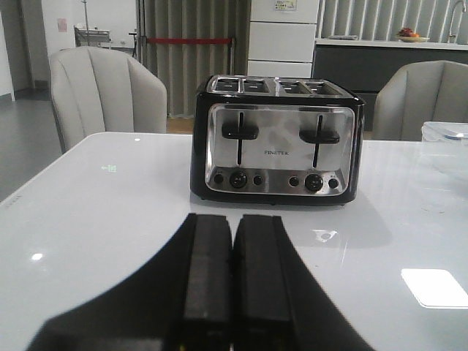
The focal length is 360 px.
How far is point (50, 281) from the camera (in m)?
0.391
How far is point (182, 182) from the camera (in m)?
0.647
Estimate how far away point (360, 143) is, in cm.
54.3
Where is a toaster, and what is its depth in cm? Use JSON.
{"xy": [278, 140], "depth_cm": 53.3}
